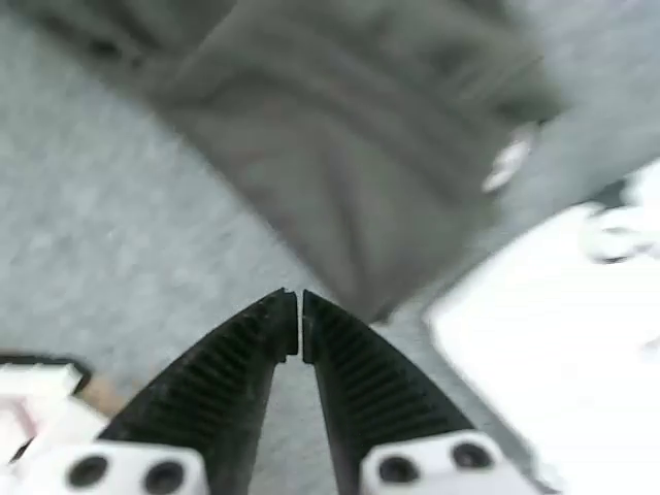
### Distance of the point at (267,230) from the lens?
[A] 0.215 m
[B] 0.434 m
A

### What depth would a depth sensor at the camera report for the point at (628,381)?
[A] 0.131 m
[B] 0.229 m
B

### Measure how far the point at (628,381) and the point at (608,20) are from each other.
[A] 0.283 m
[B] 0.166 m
B

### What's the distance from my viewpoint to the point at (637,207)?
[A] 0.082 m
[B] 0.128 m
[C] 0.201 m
C

